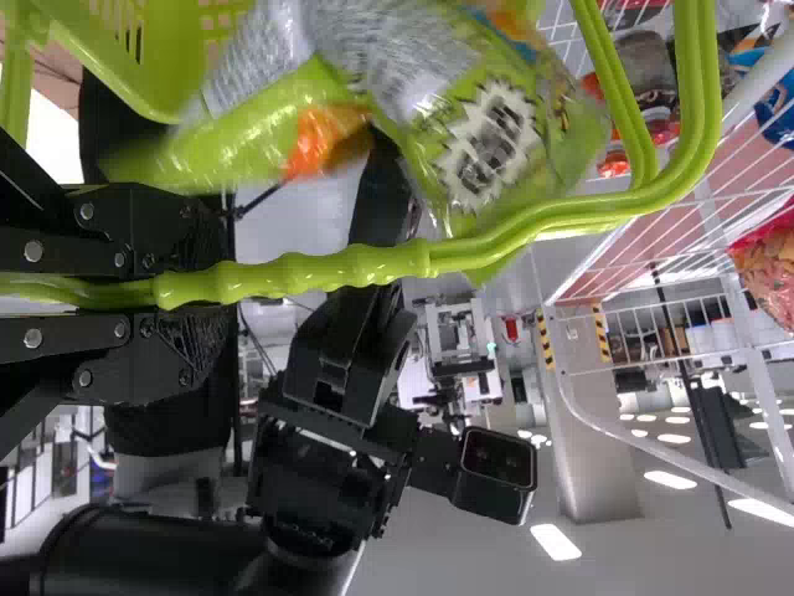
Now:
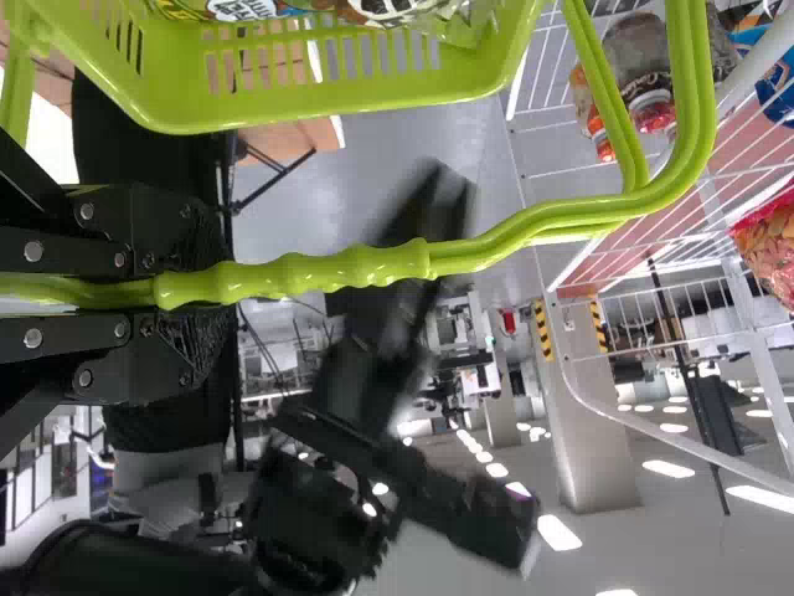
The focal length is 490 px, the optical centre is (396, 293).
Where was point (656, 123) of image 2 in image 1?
[656, 140]
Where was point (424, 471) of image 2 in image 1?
moved
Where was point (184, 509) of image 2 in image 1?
[181, 513]
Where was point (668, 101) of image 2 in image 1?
[668, 118]
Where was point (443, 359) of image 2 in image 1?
[445, 365]
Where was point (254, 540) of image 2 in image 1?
moved
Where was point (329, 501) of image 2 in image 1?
moved
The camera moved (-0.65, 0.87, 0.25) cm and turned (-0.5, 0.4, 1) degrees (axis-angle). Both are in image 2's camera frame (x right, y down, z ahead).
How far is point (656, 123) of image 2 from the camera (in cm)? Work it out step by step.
Same point in image 1: (656, 140)
Lens distortion: small
With the camera's turn undone = (656, 140) rotated by (0.5, -0.4, -1) degrees = (650, 131)
Parallax in y = 131 − 123 = 8 px, too small to triangulate
Depth by eye ≈ 54.5 cm
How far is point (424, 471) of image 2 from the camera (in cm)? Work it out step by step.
Same point in image 1: it moved, so can't triangulate
Depth by eye ≈ 30.2 cm
